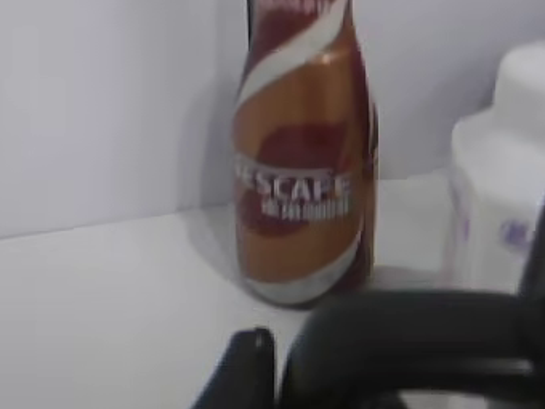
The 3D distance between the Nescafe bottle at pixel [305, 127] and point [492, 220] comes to 3.3 inches.
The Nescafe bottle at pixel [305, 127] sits 10.9 inches from the camera.
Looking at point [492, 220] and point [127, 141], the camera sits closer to point [492, 220].
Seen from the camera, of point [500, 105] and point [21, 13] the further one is point [21, 13].
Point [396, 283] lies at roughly 13.0 inches from the camera.
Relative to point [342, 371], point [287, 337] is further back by 8.2 inches.
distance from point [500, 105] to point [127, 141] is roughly 7.3 inches
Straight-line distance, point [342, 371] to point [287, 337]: 8.3 inches.
